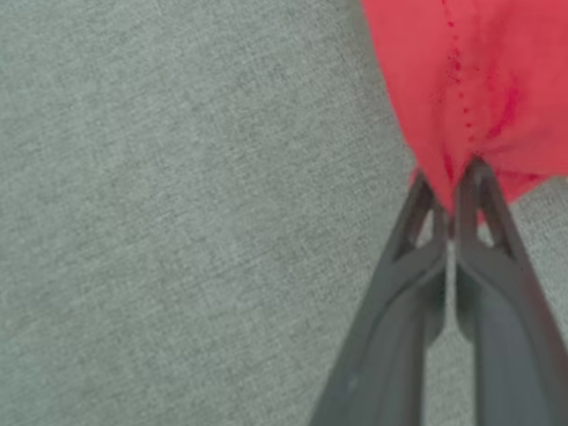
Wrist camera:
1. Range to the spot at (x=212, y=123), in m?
Roughly 0.177 metres
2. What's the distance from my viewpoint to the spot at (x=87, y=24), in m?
Roughly 0.195 metres
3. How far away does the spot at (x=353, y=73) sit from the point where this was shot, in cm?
Roughly 16.4 centimetres
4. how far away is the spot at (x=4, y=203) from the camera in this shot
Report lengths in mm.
Roughly 197 millimetres
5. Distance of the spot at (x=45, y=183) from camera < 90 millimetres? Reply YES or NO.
NO
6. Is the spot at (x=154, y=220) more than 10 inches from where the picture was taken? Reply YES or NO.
NO
